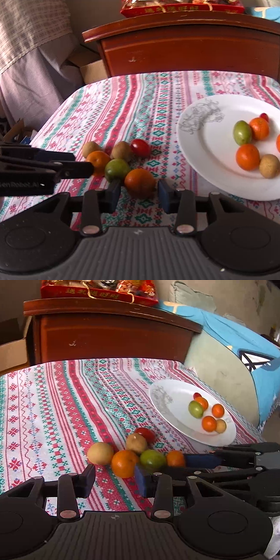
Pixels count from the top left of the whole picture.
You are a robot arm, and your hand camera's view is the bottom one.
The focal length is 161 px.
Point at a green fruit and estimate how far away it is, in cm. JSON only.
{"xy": [152, 458], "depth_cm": 17.8}
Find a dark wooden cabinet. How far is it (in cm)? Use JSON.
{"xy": [111, 334], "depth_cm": 30.2}
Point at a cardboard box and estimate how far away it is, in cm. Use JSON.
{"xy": [5, 355], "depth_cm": 31.2}
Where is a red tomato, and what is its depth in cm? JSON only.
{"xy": [145, 434], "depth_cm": 21.6}
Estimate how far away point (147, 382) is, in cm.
35.2
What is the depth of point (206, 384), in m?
0.40
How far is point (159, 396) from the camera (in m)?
0.30
